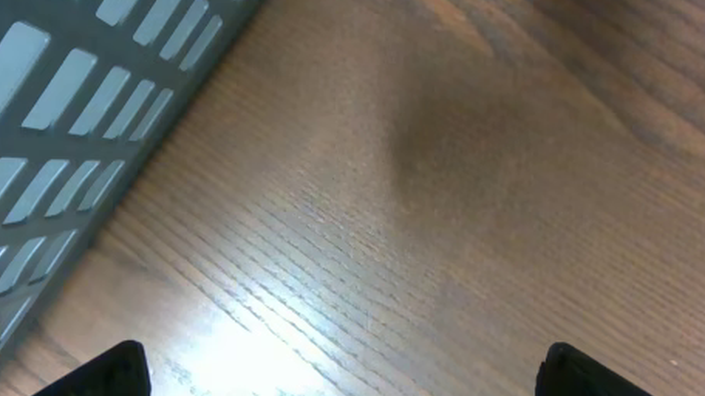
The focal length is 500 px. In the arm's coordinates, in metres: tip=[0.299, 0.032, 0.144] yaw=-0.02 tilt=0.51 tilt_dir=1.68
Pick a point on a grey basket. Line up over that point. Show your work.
Grey basket: pixel (42, 25)
Going straight down, the gripper lands at: (357, 276)
Offset right in the picture ≈ -0.072 m
Offset up in the picture ≈ 0.075 m
Picture right, in the arm's axes = (cos(yaw), sin(yaw)) = (cos(-0.02), sin(-0.02)) = (1.000, -0.020)
Picture up, in the arm's axes = (-sin(yaw), cos(yaw)) = (0.020, 1.000)
Move = offset right × picture right + offset up × picture up = -0.072 × (1.000, -0.020) + 0.075 × (0.020, 1.000) = (-0.070, 0.076) m
New position = tip + move = (0.299, 0.032) + (-0.070, 0.076) = (0.229, 0.108) m
Distance to move = √((-0.070)² + 0.076²) = 0.103 m
Already lined up (within 0.02 m)? 0.103 ≥ 0.02, so no
